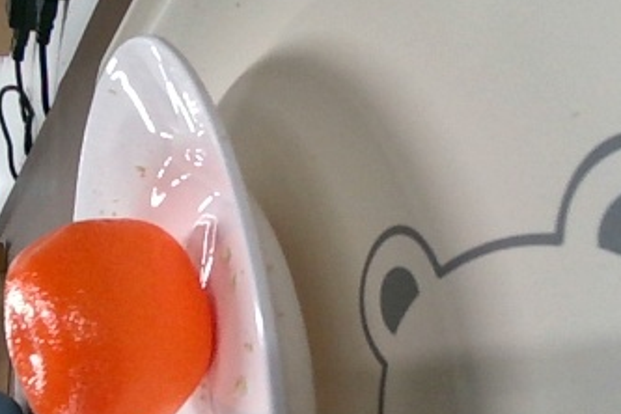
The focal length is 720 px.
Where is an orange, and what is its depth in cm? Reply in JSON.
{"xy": [107, 301], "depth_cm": 22.5}
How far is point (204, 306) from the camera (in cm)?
24.4
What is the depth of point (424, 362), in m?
0.166
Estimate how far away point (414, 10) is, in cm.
17.1
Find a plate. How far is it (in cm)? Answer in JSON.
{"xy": [157, 159], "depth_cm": 25.9}
